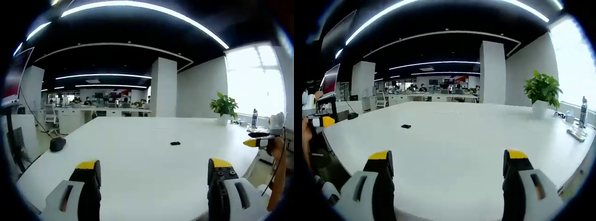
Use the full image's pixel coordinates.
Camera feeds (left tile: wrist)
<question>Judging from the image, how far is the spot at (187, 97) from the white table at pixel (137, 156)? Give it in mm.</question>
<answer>3563 millimetres.</answer>
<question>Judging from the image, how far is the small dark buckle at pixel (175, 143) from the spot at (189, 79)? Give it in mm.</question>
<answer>3571 millimetres.</answer>
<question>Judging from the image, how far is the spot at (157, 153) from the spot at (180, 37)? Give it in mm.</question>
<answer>2744 millimetres.</answer>
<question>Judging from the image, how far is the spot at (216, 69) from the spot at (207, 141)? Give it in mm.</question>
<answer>2826 millimetres.</answer>
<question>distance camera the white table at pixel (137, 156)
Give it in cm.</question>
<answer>27 centimetres.</answer>
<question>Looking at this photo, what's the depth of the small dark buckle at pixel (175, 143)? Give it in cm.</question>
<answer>39 centimetres.</answer>
